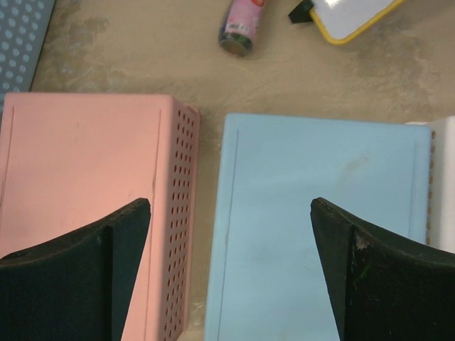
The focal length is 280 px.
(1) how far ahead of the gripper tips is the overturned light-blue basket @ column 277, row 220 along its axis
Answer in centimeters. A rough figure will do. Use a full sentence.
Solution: The overturned light-blue basket @ column 277, row 220 lies ahead of the gripper tips, along the gripper axis, by 5 cm.
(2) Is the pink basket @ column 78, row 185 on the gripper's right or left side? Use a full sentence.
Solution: To grasp the pink basket @ column 78, row 185, the jaws have to slide left.
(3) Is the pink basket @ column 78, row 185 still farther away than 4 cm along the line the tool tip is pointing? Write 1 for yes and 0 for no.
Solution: 1
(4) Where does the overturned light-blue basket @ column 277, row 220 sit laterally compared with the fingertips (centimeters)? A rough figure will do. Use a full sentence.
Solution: Laterally, the overturned light-blue basket @ column 277, row 220 lies away from the gripper tips by 4 cm to the right.
